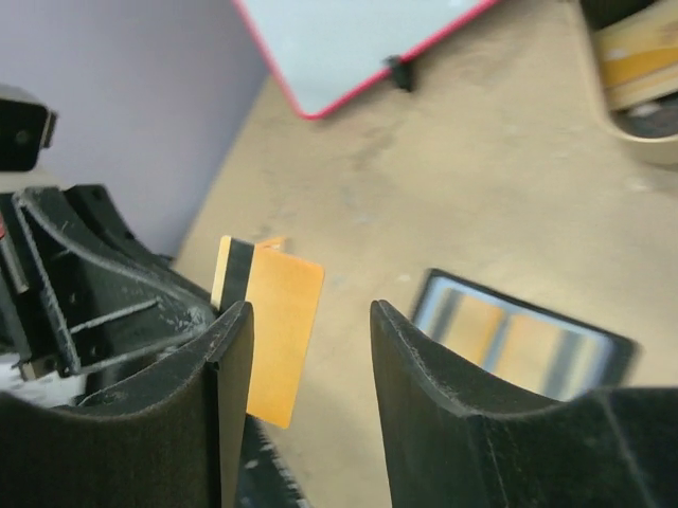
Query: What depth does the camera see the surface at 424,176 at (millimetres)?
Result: 431 millimetres
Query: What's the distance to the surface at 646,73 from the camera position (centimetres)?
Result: 31 centimetres
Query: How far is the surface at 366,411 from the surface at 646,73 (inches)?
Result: 13 inches
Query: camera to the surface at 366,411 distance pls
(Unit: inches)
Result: 16 inches
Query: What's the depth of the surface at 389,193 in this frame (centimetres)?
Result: 46 centimetres
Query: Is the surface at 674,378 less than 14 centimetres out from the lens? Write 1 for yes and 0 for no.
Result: 0
